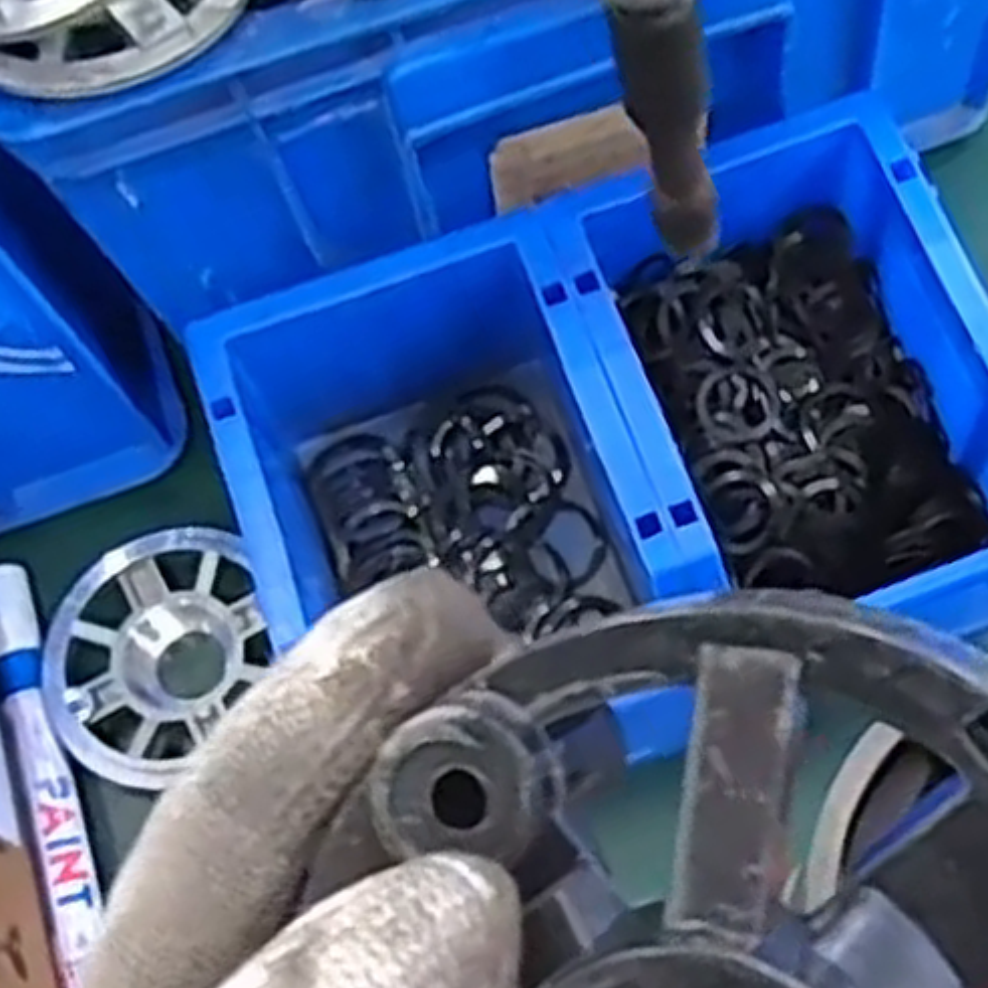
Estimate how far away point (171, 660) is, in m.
0.410
